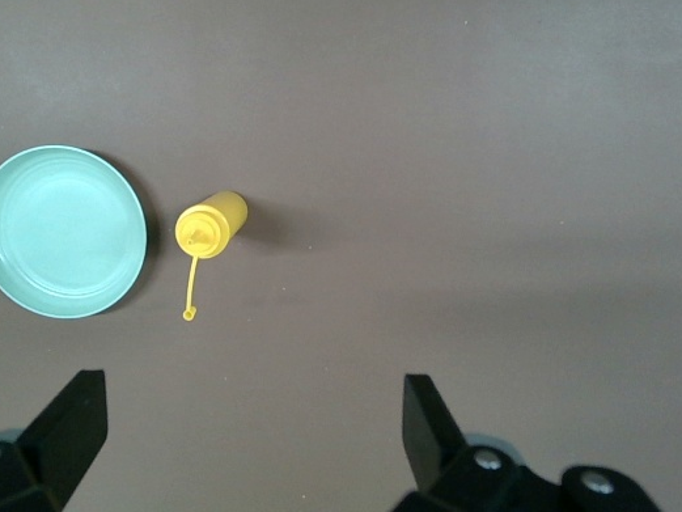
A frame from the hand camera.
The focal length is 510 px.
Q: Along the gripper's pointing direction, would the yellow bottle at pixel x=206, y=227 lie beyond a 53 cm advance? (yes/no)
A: no
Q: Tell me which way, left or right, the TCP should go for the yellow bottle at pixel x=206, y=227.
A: left
